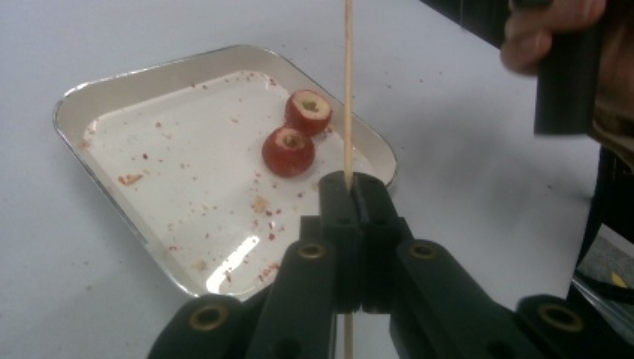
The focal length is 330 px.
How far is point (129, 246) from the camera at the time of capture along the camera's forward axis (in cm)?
14.7

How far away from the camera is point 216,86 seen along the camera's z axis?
22.5 cm

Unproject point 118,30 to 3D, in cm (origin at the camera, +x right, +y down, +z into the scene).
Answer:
(-14.6, -11.0, 23.7)

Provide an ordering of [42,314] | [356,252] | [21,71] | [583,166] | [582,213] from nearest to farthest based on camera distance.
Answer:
[356,252], [42,314], [21,71], [582,213], [583,166]

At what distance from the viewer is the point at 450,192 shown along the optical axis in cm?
23.2

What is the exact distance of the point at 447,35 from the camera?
40.9cm

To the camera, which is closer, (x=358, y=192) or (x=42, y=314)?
(x=358, y=192)

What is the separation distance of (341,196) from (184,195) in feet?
0.34

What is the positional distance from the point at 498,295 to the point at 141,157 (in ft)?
0.71

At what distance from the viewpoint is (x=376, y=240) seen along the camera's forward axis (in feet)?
0.27

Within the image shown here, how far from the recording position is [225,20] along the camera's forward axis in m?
0.29

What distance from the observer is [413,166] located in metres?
0.24

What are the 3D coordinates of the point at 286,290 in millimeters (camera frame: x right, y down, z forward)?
(-6, 21, 60)

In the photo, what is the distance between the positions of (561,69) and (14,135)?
0.887 feet

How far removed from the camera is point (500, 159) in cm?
27.5

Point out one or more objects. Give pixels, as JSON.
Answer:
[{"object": "thin wooden skewer", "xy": [347, 90]}]

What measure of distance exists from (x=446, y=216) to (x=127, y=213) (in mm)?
187

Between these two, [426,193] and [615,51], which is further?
[426,193]
